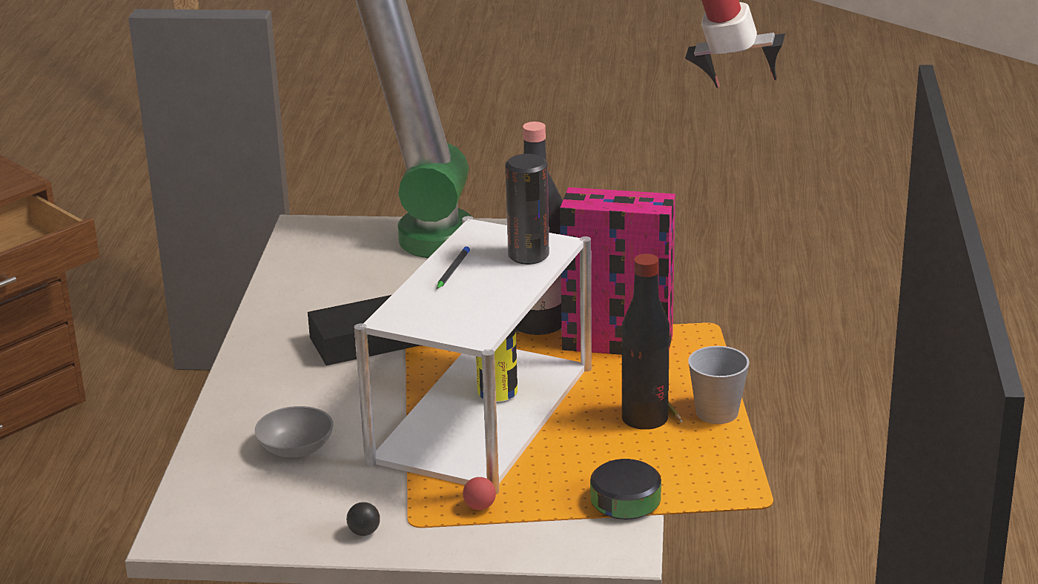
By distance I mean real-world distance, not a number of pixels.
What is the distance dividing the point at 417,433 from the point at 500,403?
0.126 metres

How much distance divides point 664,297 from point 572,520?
40.3cm

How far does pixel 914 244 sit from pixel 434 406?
0.804 meters

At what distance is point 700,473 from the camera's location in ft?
7.568

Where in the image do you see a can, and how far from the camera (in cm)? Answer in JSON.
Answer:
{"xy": [626, 488], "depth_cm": 222.1}

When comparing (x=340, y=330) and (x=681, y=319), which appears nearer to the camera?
(x=340, y=330)

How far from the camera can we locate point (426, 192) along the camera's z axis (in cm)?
278.2

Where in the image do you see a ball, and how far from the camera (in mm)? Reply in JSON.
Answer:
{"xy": [479, 493], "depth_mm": 2226}

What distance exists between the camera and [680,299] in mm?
4524

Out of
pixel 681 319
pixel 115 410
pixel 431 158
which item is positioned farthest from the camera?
pixel 681 319

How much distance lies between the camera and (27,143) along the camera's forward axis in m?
5.434

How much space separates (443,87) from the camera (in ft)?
18.797

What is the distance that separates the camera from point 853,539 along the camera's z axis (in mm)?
3663

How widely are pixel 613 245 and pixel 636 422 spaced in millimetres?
246

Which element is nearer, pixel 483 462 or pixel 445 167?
pixel 483 462

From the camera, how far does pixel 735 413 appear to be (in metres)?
2.406

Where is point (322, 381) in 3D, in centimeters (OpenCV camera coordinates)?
(-26.5, 12.1, 252.3)

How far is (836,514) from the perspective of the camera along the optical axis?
3738mm

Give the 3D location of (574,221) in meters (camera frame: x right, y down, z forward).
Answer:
(0.073, -0.093, 2.475)
